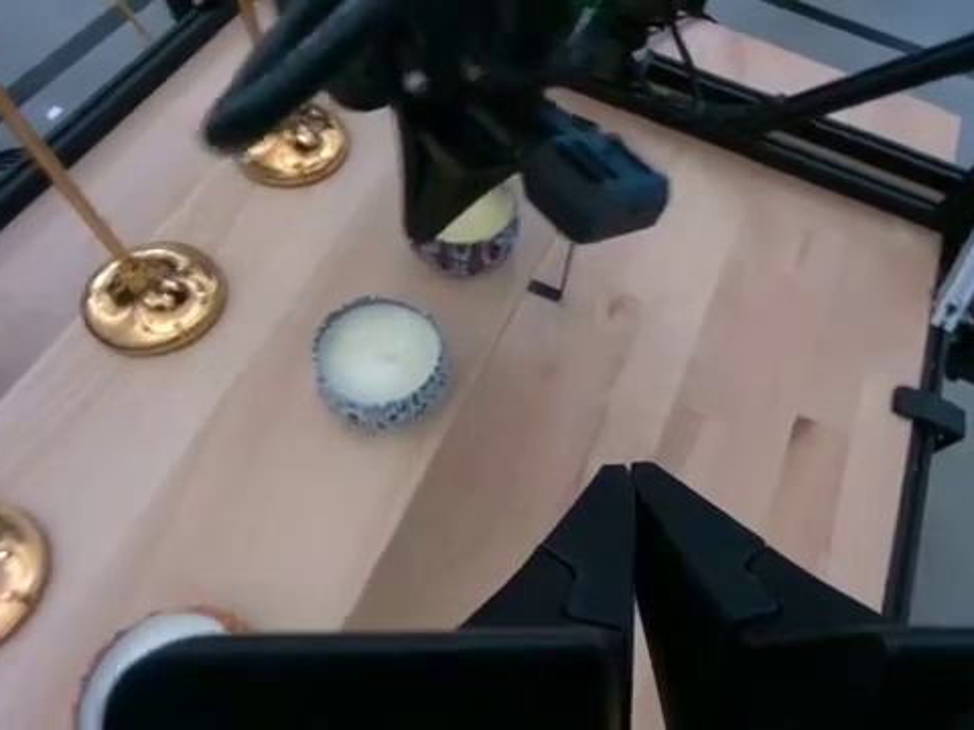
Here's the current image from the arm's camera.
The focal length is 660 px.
The true width of the candle located at column 378, row 345 is 6 cm.
The candle located at column 378, row 345 lies at roughly 31 cm from the camera.
